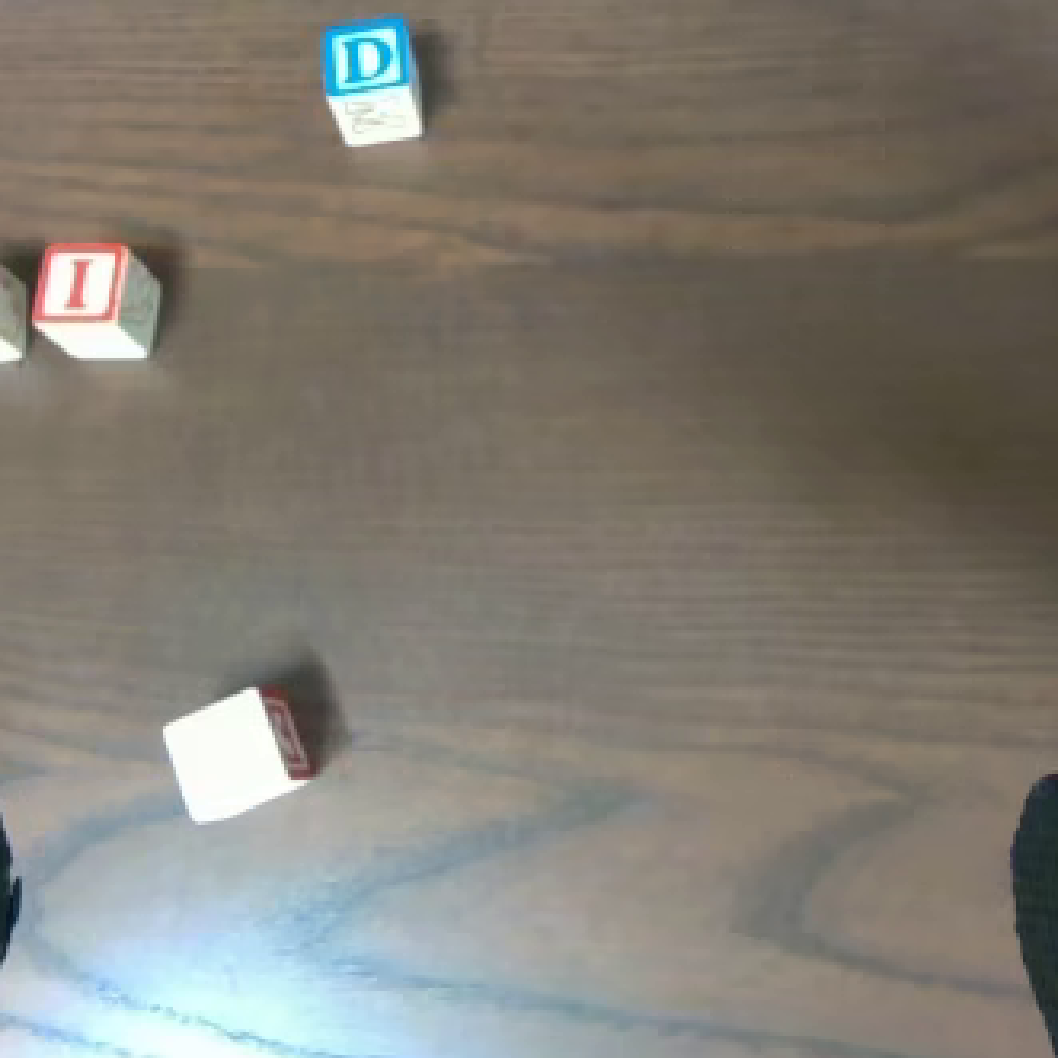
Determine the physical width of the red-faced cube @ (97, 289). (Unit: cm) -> 4.0cm
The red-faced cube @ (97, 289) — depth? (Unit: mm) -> 349mm
